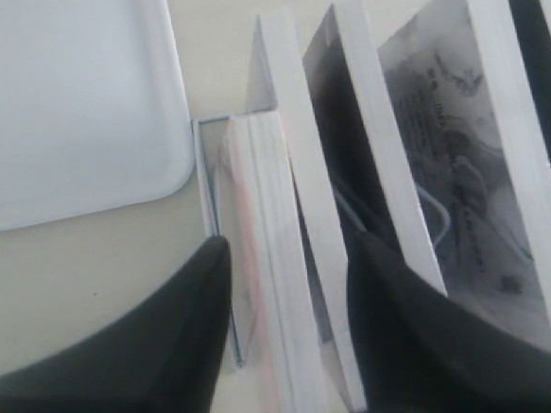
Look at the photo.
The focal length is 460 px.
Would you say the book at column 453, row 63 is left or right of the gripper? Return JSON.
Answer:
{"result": "right"}
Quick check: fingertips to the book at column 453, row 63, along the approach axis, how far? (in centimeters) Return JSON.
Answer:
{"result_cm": 9.4}
